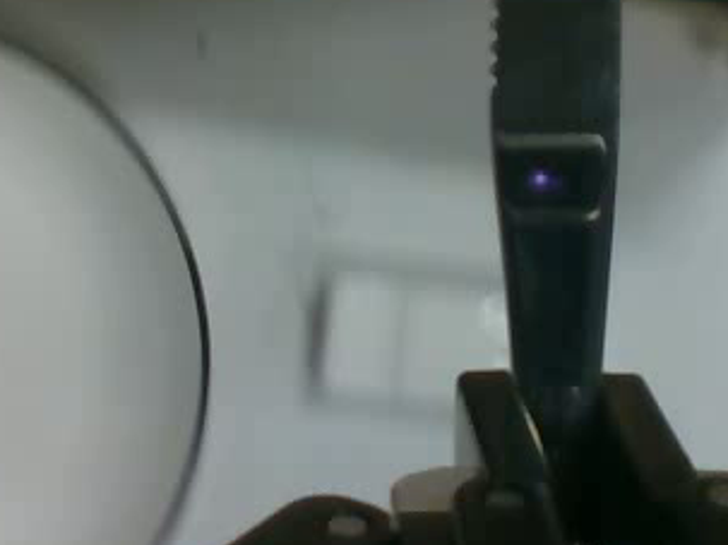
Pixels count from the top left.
Measured from the camera, the spot at [18, 1] is 40 cm away.
From the spot at [409, 464] to the spot at [152, 524] it is 7 cm.
Relative to the camera, the spot at [210, 202] sits at a depth of 40 cm.
